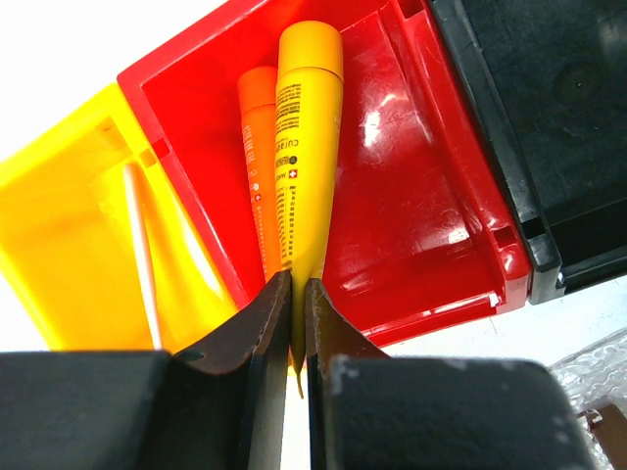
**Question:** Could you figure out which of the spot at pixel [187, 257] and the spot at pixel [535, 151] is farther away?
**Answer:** spot at pixel [187, 257]

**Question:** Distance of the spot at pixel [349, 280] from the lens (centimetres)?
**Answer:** 23.8

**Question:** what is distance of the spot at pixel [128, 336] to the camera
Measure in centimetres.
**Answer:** 24.1

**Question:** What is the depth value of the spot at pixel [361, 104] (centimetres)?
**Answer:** 21.1

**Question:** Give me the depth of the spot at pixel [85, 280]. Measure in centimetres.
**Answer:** 23.7

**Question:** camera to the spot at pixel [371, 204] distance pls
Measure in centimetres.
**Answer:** 22.5

